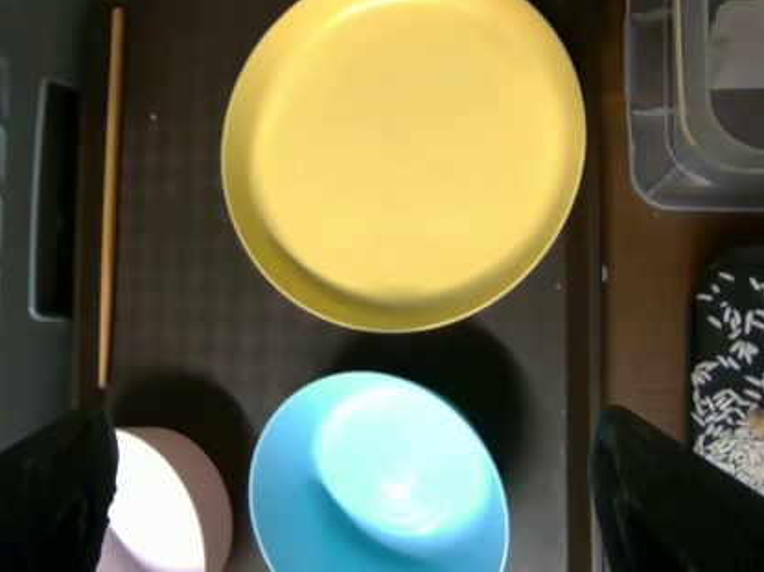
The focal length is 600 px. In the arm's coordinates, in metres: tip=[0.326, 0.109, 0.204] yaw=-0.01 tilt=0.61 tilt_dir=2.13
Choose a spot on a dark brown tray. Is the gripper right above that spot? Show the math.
Dark brown tray: pixel (218, 348)
Going straight down, the gripper lands at: (501, 341)
Gap right in the image ≈ -0.158 m
Gap up in the image ≈ -0.011 m
Image right, in the arm's axes = (cos(yaw), sin(yaw)) = (cos(-0.01), sin(-0.01)) = (1.000, -0.010)
Image up, in the arm's axes = (-sin(yaw), cos(yaw)) = (0.010, 1.000)
Move = gap right × image right + gap up × image up = -0.158 × (1.000, -0.010) + (-0.011) × (0.010, 1.000) = (-0.158, -0.009) m
Goal = tip + move = (0.326, 0.109) + (-0.158, -0.009) = (0.168, 0.100) m
Length of the move = √((-0.158)² + (-0.009)²) = 0.158 m
Lined up (within 0.02 m)? 0.158 ≥ 0.02, so no
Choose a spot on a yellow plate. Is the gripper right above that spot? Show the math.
Yellow plate: pixel (402, 146)
Going straight down, the gripper lands at: (501, 341)
Gap right in the image ≈ -0.048 m
Gap up in the image ≈ 0.098 m
Image right, in the arm's axes = (cos(yaw), sin(yaw)) = (cos(-0.01), sin(-0.01)) = (1.000, -0.010)
Image up, in the arm's axes = (-sin(yaw), cos(yaw)) = (0.010, 1.000)
Move = gap right × image right + gap up × image up = -0.048 × (1.000, -0.010) + 0.098 × (0.010, 1.000) = (-0.047, 0.098) m
Goal = tip + move = (0.326, 0.109) + (-0.047, 0.098) = (0.279, 0.207) m
Length of the move = √((-0.047)² + 0.098²) = 0.109 m
Lined up (within 0.02 m)? 0.109 ≥ 0.02, so no
